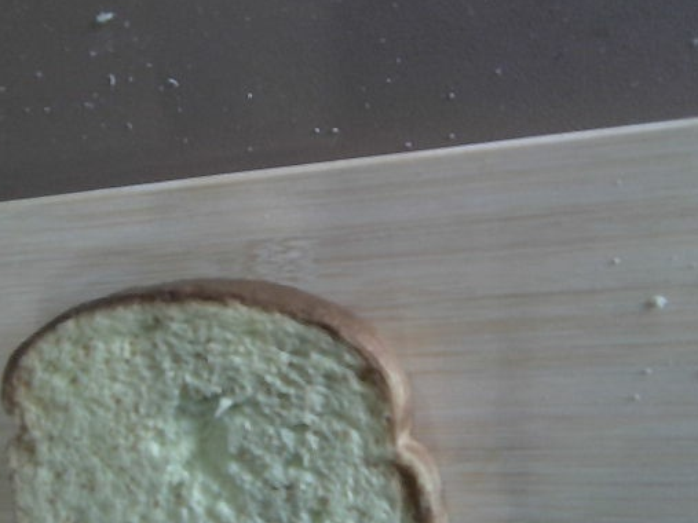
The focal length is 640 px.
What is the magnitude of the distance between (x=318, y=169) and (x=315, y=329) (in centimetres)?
4.0

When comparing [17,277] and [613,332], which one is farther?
[17,277]

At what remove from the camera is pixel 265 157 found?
0.175 metres

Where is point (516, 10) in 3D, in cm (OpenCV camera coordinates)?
(4.1, -6.1, 15.5)

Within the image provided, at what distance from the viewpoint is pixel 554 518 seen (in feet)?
0.521

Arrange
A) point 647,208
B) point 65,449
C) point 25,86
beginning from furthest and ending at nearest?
point 25,86 > point 65,449 > point 647,208

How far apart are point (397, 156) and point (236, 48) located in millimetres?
56

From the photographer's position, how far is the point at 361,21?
16.3 cm

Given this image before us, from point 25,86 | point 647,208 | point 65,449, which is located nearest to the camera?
point 647,208

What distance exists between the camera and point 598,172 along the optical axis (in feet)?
0.470

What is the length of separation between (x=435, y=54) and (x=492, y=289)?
61 millimetres

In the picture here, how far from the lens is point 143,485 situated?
0.160 metres

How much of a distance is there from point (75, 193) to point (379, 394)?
10.0 centimetres

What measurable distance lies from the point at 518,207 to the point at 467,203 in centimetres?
1.2

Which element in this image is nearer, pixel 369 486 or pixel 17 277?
pixel 369 486

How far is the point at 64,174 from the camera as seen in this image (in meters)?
0.189

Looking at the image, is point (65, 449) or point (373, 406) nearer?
point (373, 406)

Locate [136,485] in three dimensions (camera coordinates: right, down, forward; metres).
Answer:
(-0.053, 0.056, 0.160)

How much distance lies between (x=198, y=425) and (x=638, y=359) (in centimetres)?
10.5

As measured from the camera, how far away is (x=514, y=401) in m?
0.156

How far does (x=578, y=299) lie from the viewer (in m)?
0.149

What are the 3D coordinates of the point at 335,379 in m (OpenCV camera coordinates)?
(-0.003, 0.027, 0.144)

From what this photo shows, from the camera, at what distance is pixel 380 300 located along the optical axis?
159 millimetres
